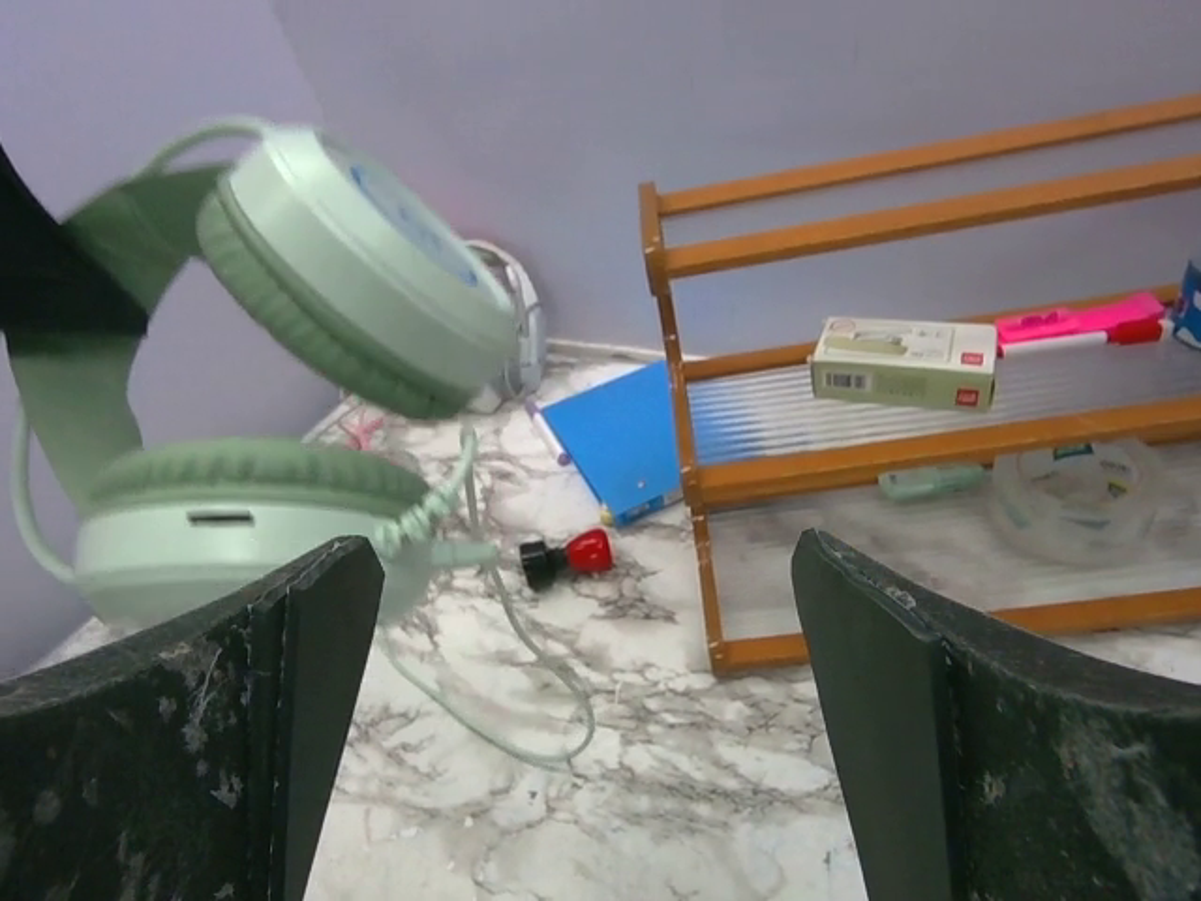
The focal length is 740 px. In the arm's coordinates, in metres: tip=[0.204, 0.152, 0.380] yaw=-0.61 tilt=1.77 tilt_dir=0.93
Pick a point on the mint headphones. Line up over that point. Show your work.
Mint headphones: at (319, 243)
Spot straight below the gripper: below the picture
Offset right in the picture ≈ -0.064 m
Offset up in the picture ≈ 0.085 m
Picture right, in the arm's axes = (cos(yaw), sin(yaw)) = (cos(-0.61), sin(-0.61)) = (0.820, -0.573)
Picture up, in the arm's axes = (-sin(yaw), cos(yaw)) = (0.573, 0.820)
Move = offset right × picture right + offset up × picture up = -0.064 × (0.820, -0.573) + 0.085 × (0.573, 0.820) = (-0.004, 0.106) m
New position = tip + move = (0.204, 0.152) + (-0.004, 0.106) = (0.200, 0.258) m
Length of the move = √((-0.004)² + 0.106²) = 0.106 m
Lined up before the move (within 0.02 m)? 0.106 ≥ 0.02, so no
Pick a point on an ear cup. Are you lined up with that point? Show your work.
Ear cup: at (286, 308)
Spot straight below the gripper: below the picture
Offset right in the picture ≈ -0.078 m
Offset up in the picture ≈ 0.077 m
Picture right, in the arm's axes = (cos(yaw), sin(yaw)) = (cos(-0.61), sin(-0.61)) = (0.820, -0.573)
Picture up, in the arm's axes = (-sin(yaw), cos(yaw)) = (0.573, 0.820)
Move = offset right × picture right + offset up × picture up = -0.078 × (0.820, -0.573) + 0.077 × (0.573, 0.820) = (-0.020, 0.108) m
New position = tip + move = (0.204, 0.152) + (-0.020, 0.108) = (0.184, 0.260) m
Length of the move = √((-0.020)² + 0.108²) = 0.110 m
Lined up (within 0.02 m)? 0.110 ≥ 0.02, so no
